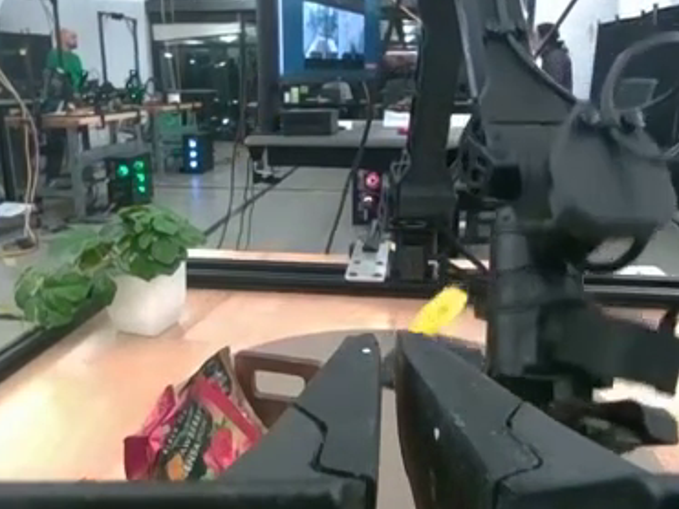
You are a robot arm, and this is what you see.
For this image, is the camera closer to pixel (97, 136) or not, when compared with pixel (674, 372)? Answer yes or no.
Answer:
No
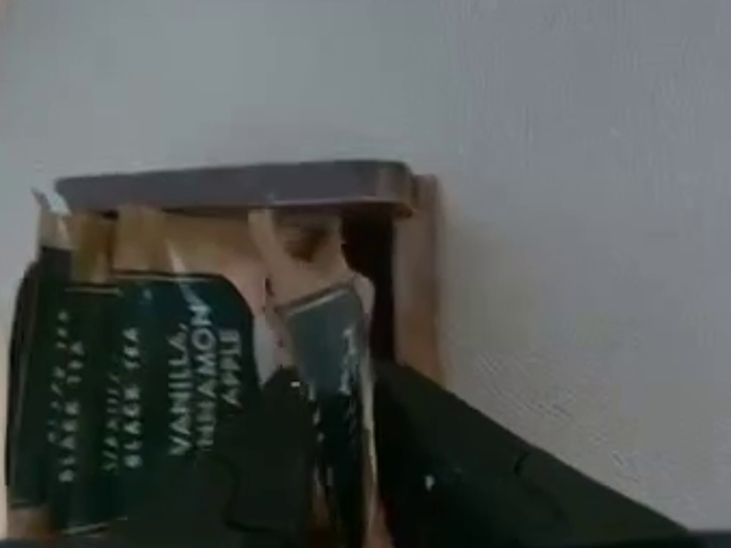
For this image, is the camera closer to pixel (54, 87) or not, when compared with pixel (37, 469)? Answer yes or no.
Answer:
No
